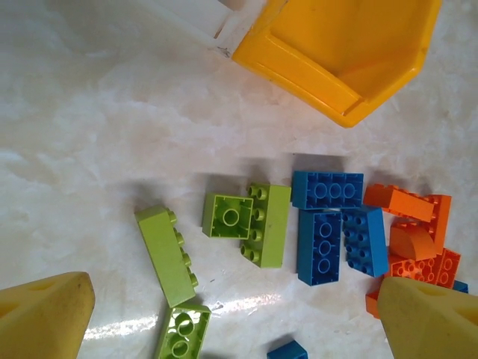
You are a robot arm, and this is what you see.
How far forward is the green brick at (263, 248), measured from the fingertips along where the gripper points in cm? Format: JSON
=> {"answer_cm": 10.8}
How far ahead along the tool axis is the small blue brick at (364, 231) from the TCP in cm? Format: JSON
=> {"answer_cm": 15.3}
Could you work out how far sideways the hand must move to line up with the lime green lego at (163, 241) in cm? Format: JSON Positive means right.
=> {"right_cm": -4.8}
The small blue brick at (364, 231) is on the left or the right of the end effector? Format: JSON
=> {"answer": "right"}
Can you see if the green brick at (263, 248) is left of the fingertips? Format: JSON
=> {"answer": false}
